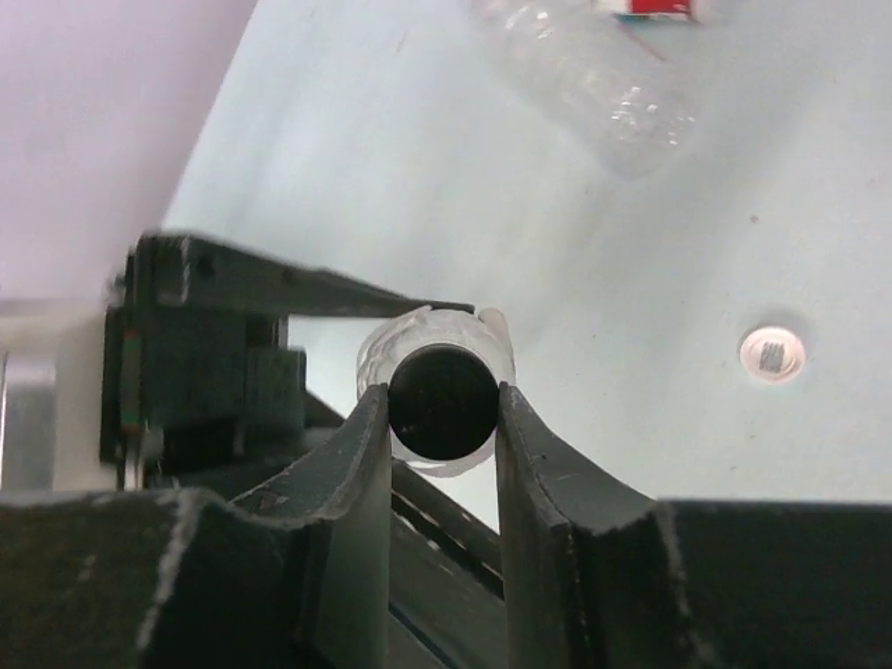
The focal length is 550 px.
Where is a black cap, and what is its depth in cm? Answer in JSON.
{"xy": [443, 390], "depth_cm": 13.7}
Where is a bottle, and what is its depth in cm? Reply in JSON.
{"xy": [572, 56], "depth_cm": 39.2}
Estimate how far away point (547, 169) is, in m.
0.39
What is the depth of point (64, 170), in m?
0.58
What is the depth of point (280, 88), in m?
0.57
